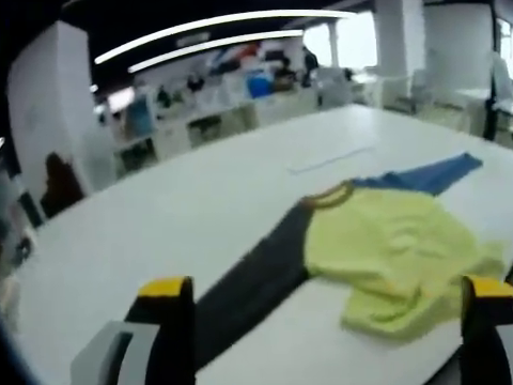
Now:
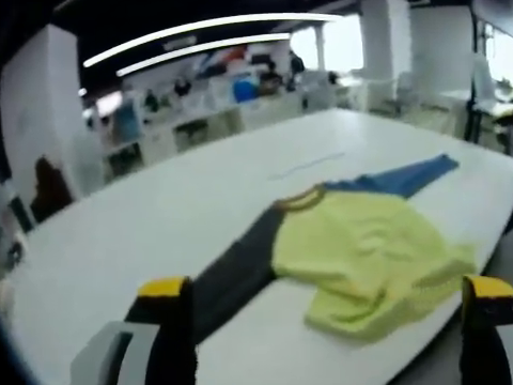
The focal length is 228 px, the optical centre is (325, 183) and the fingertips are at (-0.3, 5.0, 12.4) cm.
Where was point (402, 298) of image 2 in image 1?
[439, 297]
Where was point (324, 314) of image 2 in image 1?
[362, 315]
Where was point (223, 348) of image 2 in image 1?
[255, 348]
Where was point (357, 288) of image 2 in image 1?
[394, 287]
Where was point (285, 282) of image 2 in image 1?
[318, 282]
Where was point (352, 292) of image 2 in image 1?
[388, 291]
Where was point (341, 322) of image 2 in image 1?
[380, 322]
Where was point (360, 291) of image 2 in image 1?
[397, 290]
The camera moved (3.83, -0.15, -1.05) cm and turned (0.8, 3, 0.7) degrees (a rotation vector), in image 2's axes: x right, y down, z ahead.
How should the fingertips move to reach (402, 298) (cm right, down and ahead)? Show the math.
In image 1: (439, 297)
Lens distortion: too large to triangulate
Estimated depth ≈ 28.0 cm
Right of the camera ≈ 10.8 cm
Down from the camera ≈ 16.3 cm
Offset = (right, down, depth) - fingertips = (10.8, 16.3, 28.0) - (-0.3, 5.0, 12.4) = (11.1, 11.3, 15.6) cm
Between the fingers? no
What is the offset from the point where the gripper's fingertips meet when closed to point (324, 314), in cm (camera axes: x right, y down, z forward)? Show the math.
In image 1: (362, 315)
Lens distortion: too large to triangulate
Estimated depth ≈ 27.3 cm
Right of the camera ≈ -0.2 cm
Down from the camera ≈ 17.8 cm
Offset = (right, down, depth) - fingertips = (-0.2, 17.8, 27.3) - (-0.3, 5.0, 12.4) = (0.1, 12.8, 14.9) cm
Between the fingers? no
